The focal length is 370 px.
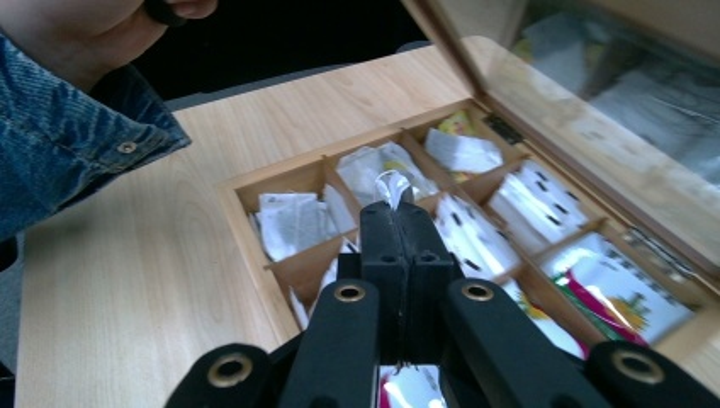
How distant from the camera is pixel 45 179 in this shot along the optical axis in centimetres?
22.3

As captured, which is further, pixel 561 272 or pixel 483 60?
pixel 483 60

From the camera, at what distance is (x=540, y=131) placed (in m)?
0.277

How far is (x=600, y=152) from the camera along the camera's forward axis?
0.805 feet

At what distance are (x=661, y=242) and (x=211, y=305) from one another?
30.4 cm

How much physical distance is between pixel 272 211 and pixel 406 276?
0.186 meters

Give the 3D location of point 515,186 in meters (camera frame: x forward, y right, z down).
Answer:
(0.275, 0.117, -0.013)

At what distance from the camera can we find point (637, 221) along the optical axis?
0.232 meters

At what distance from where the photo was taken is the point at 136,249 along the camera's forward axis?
0.304 metres

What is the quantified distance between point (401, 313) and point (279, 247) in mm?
163

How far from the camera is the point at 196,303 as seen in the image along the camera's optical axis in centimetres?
27.5

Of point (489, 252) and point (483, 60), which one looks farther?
point (483, 60)

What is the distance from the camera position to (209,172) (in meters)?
0.361

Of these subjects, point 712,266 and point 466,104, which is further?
point 466,104

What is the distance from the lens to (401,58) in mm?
509

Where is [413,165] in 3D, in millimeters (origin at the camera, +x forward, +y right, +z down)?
(272, 40, -28)

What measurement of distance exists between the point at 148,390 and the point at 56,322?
93 millimetres
